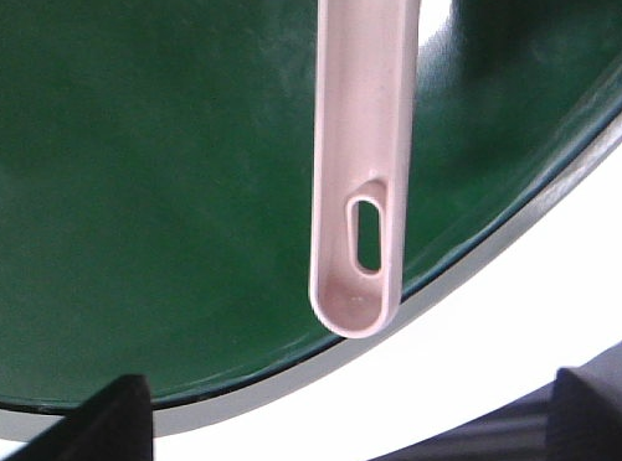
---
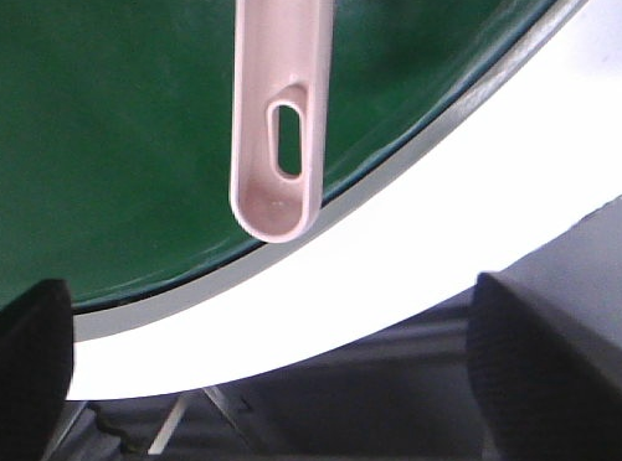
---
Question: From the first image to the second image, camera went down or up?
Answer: down

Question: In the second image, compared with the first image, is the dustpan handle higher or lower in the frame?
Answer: higher

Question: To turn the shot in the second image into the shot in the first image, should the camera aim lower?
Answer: no

